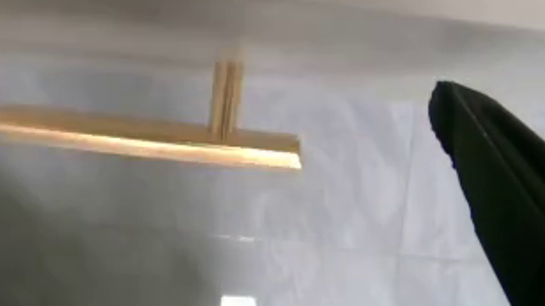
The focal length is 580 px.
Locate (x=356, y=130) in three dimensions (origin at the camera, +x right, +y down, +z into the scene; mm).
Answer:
(82, -24, 610)

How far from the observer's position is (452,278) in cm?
64.6

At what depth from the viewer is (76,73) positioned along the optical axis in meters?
0.558

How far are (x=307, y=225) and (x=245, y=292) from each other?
0.310ft

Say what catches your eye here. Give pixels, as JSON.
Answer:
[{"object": "blurred gold handle", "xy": [82, 130]}]

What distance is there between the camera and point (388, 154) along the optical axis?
24.34 inches

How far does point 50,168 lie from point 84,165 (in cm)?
3.5

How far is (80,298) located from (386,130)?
362 mm

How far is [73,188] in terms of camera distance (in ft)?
1.879

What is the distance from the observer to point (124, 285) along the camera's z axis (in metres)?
0.601

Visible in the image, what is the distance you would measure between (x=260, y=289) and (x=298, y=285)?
0.038 m

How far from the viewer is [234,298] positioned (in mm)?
613

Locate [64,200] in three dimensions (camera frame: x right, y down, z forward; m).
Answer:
(-0.213, 0.050, 0.574)

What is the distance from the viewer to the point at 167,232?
596 millimetres

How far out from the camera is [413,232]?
634 millimetres
